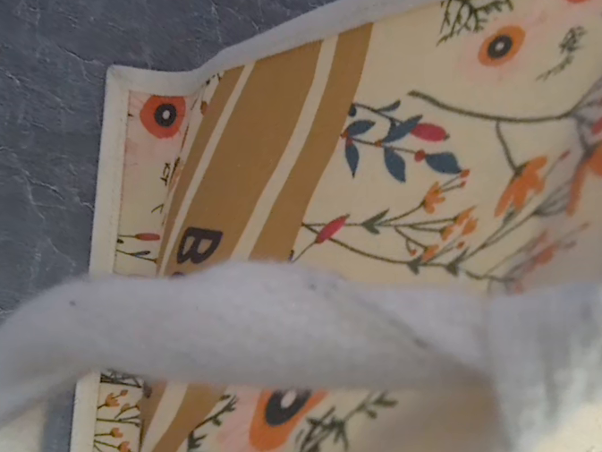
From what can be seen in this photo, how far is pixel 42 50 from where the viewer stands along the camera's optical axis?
31.5 cm

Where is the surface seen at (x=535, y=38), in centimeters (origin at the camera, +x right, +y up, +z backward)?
(4.9, 3.6, -12.8)

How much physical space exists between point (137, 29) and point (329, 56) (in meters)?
0.185

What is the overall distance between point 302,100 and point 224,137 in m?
0.051

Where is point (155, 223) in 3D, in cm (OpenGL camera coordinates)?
(-7.6, 0.0, -32.9)

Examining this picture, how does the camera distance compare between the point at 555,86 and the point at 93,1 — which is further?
the point at 93,1

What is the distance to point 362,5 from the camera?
0.176 metres

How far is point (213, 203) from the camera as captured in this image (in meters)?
0.222

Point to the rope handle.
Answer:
[222,315]

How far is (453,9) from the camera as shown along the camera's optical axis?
5.84 inches

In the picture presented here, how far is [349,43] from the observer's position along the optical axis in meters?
0.178

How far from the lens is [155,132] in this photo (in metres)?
0.334

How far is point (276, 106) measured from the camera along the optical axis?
20.3 cm

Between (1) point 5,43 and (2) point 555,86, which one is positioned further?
(1) point 5,43

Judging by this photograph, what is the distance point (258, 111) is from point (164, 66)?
14.6 centimetres

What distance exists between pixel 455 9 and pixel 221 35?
0.757ft

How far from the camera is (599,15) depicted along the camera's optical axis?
116 mm
